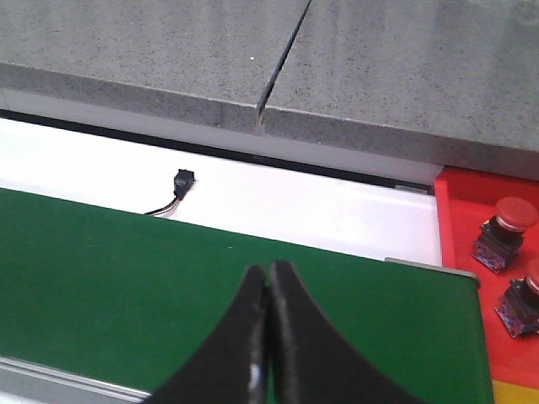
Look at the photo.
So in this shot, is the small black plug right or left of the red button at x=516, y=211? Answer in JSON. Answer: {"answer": "left"}
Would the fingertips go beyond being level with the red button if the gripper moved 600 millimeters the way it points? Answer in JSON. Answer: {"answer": true}
